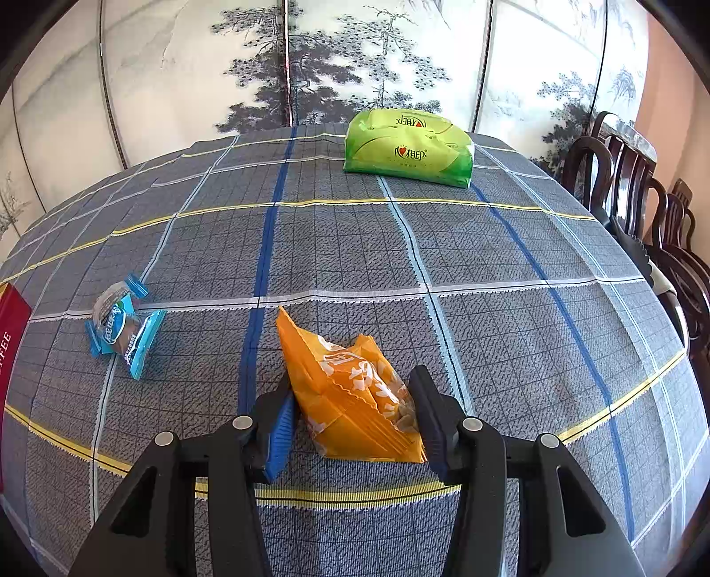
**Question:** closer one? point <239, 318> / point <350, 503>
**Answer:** Point <350, 503>.

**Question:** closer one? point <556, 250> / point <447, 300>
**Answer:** Point <447, 300>.

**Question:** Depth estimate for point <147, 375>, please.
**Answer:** Approx. 119mm.

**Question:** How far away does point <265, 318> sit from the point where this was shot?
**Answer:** Approx. 148mm.

